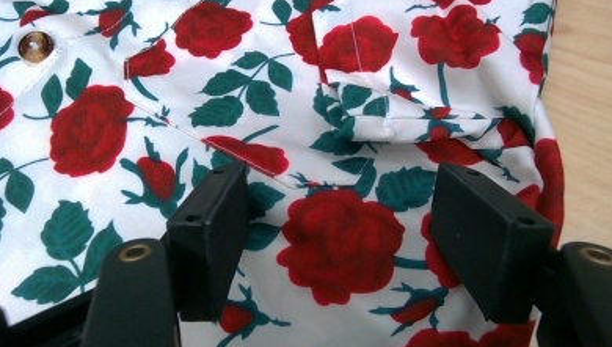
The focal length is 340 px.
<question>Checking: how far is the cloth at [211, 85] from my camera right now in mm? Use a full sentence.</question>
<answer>Along the camera's viewing axis, the cloth at [211, 85] is 124 millimetres out.</answer>
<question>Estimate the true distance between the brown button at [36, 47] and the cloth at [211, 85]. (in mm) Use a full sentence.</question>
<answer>The distance of the brown button at [36, 47] from the cloth at [211, 85] is about 77 millimetres.</answer>
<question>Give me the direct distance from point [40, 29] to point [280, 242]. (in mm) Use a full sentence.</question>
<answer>The distance of point [40, 29] from point [280, 242] is about 139 millimetres.</answer>
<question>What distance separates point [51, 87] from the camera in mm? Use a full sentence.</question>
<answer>As far as I can tell, point [51, 87] is 128 millimetres from the camera.</answer>
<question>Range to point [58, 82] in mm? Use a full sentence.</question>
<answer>Point [58, 82] appears at a camera distance of 129 millimetres.</answer>
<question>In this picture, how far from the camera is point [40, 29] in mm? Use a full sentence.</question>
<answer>The distance between the camera and point [40, 29] comes out to 142 millimetres.</answer>
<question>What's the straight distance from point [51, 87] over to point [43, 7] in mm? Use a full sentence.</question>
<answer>Point [51, 87] and point [43, 7] are 51 millimetres apart.</answer>
